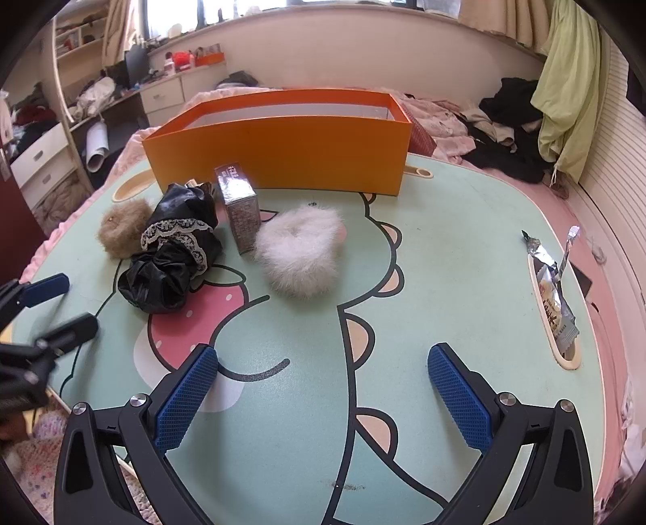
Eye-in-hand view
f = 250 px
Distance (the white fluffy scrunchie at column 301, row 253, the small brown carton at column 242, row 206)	5 centimetres
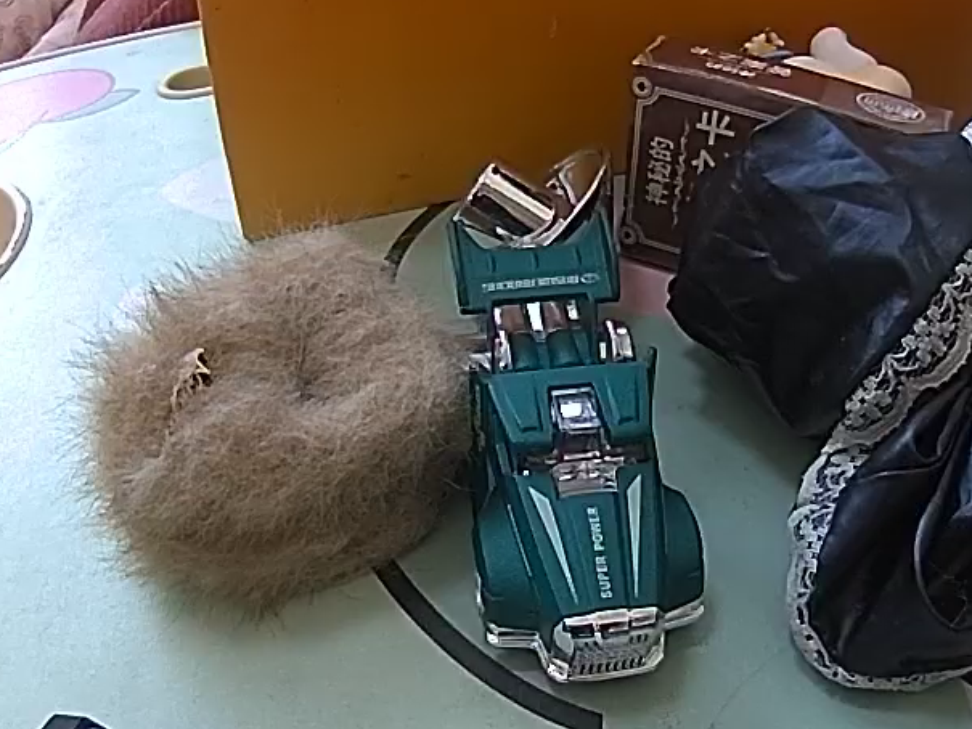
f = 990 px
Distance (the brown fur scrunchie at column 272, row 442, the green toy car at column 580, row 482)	4 centimetres
